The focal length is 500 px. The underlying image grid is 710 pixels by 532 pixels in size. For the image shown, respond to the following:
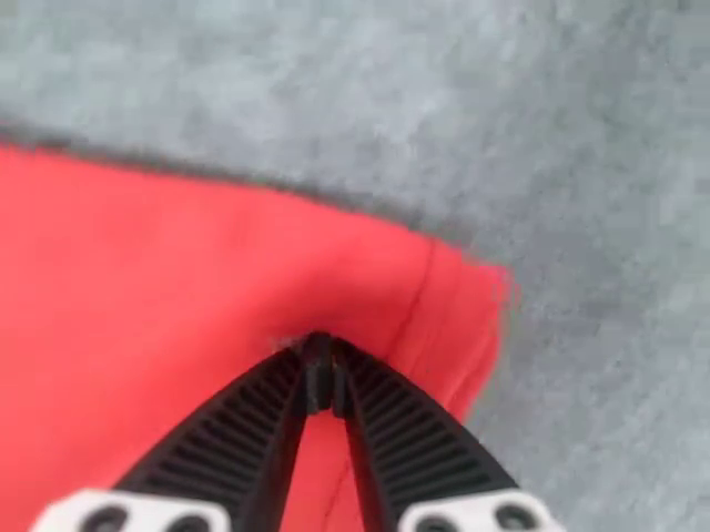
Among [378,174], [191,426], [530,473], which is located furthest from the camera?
[530,473]

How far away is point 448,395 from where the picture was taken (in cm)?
12.4

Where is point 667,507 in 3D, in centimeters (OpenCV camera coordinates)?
(9.1, 7.3, 15.1)

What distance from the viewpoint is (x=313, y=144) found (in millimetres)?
109

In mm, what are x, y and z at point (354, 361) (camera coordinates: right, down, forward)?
(-3, 22, 116)

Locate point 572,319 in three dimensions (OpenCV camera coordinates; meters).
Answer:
(0.053, 0.014, 0.129)

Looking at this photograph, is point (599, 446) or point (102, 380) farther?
point (599, 446)

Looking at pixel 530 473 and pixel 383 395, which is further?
pixel 530 473

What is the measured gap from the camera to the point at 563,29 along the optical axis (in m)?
0.11

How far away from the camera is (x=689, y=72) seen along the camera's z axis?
0.12m

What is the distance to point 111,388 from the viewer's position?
11.3cm

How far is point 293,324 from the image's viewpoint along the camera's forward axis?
11.8 cm

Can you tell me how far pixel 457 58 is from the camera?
109mm

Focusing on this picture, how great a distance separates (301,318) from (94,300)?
0.146 ft

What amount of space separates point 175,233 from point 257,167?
0.02 metres

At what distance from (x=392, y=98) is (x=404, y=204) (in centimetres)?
2.3

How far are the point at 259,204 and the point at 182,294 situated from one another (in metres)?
0.03

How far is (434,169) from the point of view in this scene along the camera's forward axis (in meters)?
0.11

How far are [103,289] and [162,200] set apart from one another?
0.02 metres

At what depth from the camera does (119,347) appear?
111 millimetres

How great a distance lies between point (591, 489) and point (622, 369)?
0.04m

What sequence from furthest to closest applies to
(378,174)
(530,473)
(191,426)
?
(530,473) → (378,174) → (191,426)

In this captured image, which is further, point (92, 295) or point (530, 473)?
point (530, 473)
